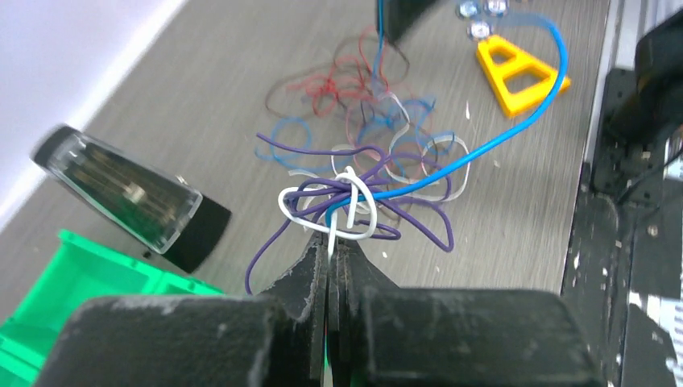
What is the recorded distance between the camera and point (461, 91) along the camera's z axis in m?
0.497

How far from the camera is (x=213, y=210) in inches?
16.60

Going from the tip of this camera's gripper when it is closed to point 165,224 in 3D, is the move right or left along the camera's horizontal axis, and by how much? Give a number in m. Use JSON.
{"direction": "left", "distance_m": 0.186}

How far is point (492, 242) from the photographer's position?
40.3cm

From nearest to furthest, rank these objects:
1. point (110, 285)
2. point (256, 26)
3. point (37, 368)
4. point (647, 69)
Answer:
point (37, 368), point (647, 69), point (110, 285), point (256, 26)

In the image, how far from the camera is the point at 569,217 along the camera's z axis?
0.405m

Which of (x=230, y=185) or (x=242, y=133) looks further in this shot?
(x=242, y=133)

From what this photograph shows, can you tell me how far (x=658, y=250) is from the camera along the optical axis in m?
0.375

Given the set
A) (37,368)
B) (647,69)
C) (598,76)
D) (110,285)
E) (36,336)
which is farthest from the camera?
(598,76)

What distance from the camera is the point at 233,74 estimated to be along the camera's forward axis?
22.06 inches

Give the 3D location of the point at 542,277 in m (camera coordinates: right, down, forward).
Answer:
(0.222, 0.092, 0.381)

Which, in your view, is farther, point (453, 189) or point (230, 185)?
point (230, 185)

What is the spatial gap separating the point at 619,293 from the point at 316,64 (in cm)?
49.2

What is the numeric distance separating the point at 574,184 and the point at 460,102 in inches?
7.03

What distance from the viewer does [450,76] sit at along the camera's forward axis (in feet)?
1.675

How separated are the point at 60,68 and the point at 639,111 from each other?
77.6 centimetres

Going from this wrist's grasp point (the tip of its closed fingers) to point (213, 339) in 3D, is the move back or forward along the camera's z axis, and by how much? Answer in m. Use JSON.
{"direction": "back", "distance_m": 0.118}

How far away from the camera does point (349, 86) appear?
20.59 inches

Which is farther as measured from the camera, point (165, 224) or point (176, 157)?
point (176, 157)

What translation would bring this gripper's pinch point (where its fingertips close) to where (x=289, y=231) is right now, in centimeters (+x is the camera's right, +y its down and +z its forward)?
(-6.2, 2.9, 28.8)

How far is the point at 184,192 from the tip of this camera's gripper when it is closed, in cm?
29.2

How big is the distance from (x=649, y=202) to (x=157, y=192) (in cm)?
53.9

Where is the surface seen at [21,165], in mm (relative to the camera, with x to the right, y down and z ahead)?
(-476, -42, 512)

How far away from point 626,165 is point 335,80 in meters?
0.394

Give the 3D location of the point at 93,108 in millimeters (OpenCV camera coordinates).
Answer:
(-408, -141, 566)

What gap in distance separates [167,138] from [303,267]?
1.647 ft

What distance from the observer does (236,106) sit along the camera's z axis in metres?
0.532
